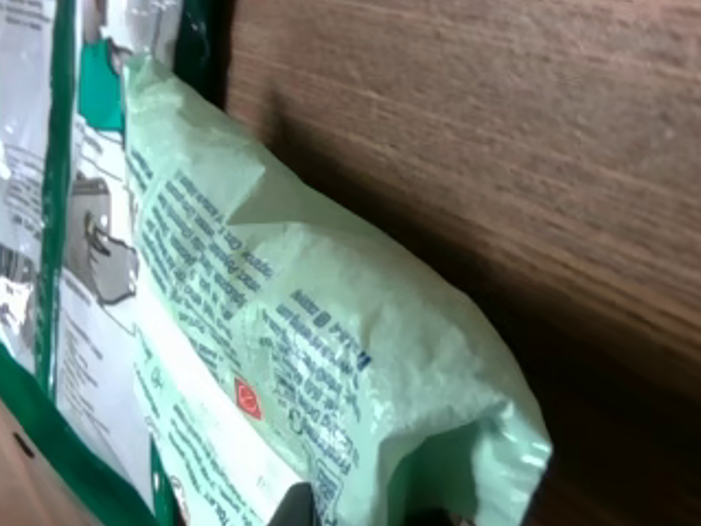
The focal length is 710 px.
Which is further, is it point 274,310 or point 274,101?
point 274,101

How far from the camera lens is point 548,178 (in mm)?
104

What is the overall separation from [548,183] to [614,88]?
0.02 metres

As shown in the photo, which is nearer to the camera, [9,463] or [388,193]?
[388,193]

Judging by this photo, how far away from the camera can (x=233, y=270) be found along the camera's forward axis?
0.11 m

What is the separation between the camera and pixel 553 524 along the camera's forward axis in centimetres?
11.0

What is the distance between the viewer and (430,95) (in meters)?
0.12

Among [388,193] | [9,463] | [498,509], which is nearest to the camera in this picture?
[498,509]

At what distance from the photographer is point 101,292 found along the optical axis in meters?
0.20

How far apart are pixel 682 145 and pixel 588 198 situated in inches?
0.58

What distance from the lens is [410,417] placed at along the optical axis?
0.08 metres

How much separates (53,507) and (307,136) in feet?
0.76

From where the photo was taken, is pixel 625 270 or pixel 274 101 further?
pixel 274 101

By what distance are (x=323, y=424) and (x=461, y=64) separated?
62 mm

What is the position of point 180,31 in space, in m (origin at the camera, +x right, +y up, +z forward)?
(-0.039, 0.054, 0.165)

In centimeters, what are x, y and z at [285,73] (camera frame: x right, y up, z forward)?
(-1.3, 4.0, 14.8)

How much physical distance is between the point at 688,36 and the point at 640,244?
0.03 metres

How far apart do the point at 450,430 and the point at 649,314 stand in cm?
3.3

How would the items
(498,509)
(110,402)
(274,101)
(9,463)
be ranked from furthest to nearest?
(9,463) > (110,402) > (274,101) > (498,509)

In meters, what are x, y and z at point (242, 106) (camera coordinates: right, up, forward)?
(-0.025, 0.036, 0.161)

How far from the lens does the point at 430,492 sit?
85 millimetres

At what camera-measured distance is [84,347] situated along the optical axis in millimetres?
213

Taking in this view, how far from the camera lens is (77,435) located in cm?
23.0
